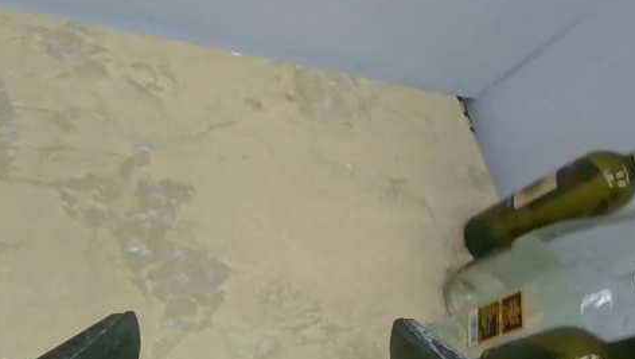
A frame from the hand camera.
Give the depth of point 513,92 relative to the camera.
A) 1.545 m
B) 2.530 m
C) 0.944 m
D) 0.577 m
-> C
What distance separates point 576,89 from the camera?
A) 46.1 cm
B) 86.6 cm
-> B
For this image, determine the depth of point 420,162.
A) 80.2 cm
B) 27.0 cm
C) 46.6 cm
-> A
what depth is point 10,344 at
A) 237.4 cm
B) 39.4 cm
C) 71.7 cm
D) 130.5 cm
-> B
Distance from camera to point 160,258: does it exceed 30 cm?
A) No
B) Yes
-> B
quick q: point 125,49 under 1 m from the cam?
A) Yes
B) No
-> A
